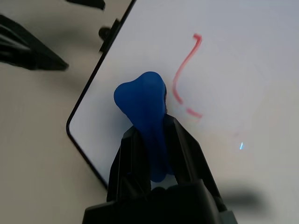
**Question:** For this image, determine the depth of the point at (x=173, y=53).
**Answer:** 145 millimetres

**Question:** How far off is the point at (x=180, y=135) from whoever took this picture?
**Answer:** 99 millimetres

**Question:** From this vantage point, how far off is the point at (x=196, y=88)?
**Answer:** 137 millimetres

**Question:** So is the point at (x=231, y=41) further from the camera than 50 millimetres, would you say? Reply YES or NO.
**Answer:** YES

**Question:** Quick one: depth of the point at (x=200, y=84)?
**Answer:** 136 millimetres

